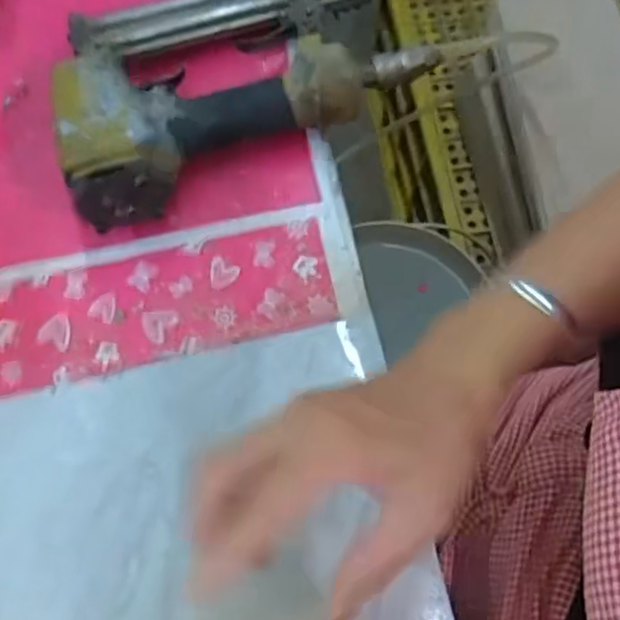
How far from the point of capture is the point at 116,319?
43.2 cm

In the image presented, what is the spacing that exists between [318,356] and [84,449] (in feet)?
0.484

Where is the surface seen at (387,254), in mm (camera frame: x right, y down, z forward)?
(96, -69, 809)

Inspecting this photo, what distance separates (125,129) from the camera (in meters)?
0.398

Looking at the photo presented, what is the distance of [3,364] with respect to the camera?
0.428m

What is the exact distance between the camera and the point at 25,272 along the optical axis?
0.445 meters

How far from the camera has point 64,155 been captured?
0.395 metres

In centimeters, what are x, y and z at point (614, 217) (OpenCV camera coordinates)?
(15.5, -4.7, 33.2)

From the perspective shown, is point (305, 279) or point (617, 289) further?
point (305, 279)

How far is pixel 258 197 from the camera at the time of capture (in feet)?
1.497

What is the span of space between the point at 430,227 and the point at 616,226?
464mm

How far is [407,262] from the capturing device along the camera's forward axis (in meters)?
0.810

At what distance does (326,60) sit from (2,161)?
237 mm

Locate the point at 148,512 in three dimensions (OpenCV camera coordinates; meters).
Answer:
(-0.093, 0.116, 0.387)

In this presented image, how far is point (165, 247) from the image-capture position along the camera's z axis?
0.445 m

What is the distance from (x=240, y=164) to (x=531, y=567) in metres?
0.308

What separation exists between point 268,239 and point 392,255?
15.33 inches

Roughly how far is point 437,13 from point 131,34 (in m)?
0.614

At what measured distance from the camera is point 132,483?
389mm
